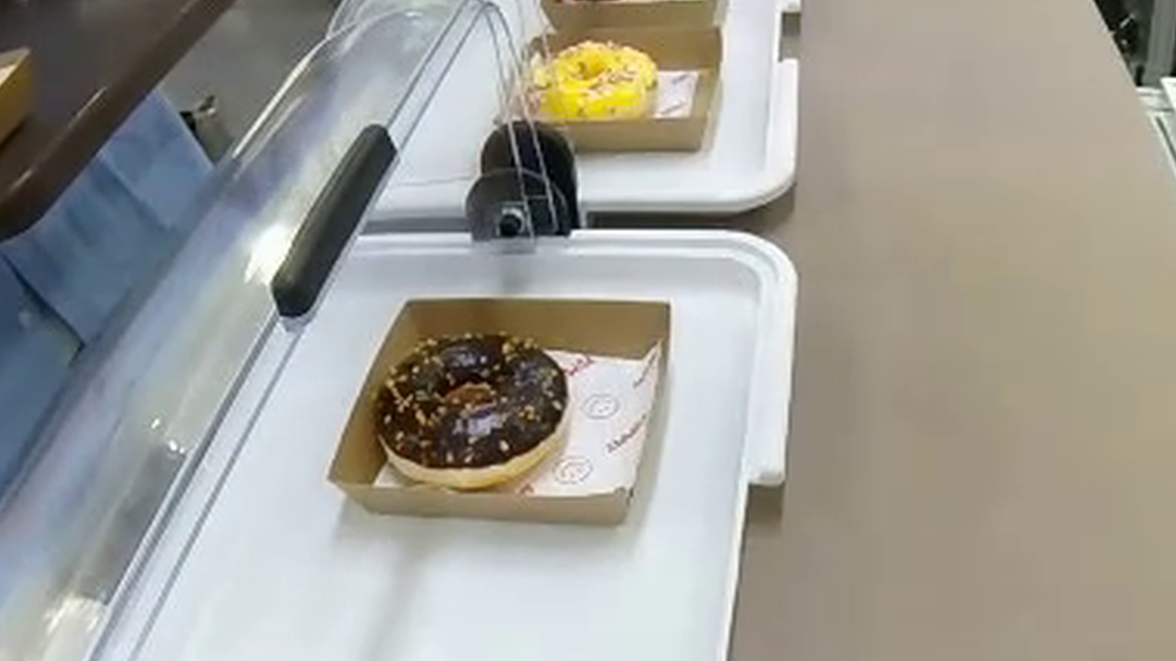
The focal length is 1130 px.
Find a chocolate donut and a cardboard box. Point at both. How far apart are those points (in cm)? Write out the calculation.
Chocolate donut: at (473, 404), depth ≈ 51.7 cm
Cardboard box: at (634, 330), depth ≈ 56.1 cm
Offset in the image plane ≈ 8.9 cm
Depth offset = 56.1 - 51.7 = 4.4 cm
Total distance = sqrt(offset in the image plane^2 + depth offset^2) = sqrt(8.9^2 + 4.4^2) = 9.9 cm
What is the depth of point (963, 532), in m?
0.473
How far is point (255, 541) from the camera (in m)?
0.525
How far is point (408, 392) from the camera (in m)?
0.527
